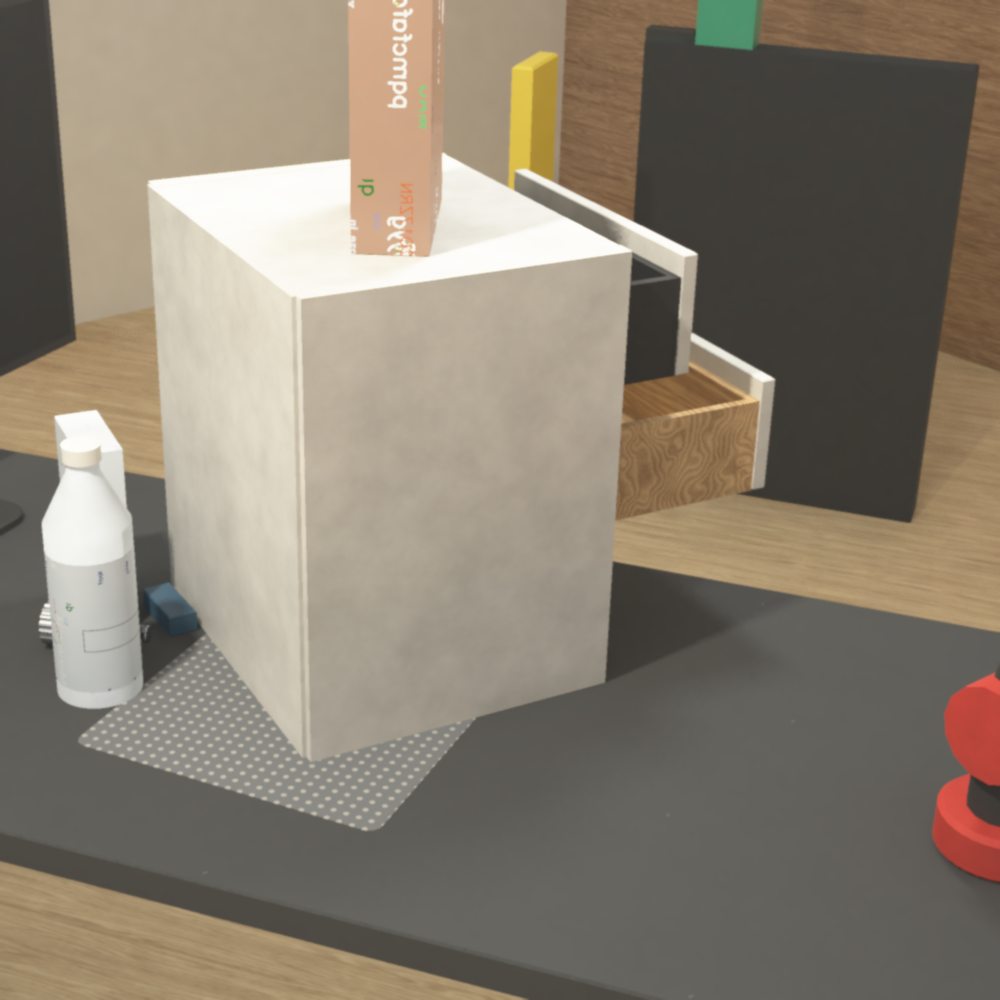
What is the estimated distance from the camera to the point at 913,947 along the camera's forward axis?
1173 mm

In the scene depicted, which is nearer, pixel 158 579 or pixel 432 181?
pixel 432 181

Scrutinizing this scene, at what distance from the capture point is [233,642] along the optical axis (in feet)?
4.777

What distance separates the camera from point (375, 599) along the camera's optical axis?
1.317 m

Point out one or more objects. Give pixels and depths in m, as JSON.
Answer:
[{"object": "block", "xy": [170, 609], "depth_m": 1.518}]

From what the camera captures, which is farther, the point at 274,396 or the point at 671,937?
the point at 274,396

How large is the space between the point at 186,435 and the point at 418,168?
34.8 cm

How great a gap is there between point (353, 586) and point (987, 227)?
3315mm

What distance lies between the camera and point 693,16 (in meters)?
4.812

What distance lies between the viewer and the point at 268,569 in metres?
1.341

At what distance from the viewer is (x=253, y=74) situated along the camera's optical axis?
14.960 ft

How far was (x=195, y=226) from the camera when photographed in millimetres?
1344

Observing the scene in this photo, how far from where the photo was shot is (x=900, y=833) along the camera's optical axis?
1.287 meters

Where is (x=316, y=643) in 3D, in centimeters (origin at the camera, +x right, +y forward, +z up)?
(-13.7, 130.6, -10.7)

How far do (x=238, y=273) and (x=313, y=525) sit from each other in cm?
19.2

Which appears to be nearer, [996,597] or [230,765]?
[230,765]

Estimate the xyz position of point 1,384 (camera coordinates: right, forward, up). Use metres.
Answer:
(-1.163, 4.093, 0.270)

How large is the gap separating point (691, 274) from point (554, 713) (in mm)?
368
